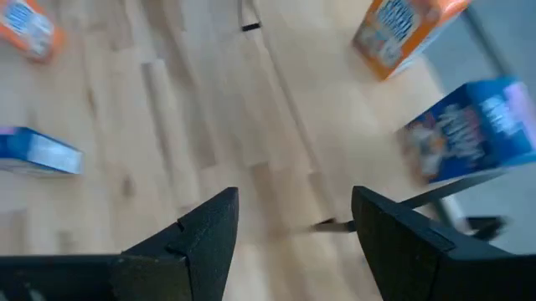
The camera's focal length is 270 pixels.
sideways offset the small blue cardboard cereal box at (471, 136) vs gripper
right by 157 millimetres
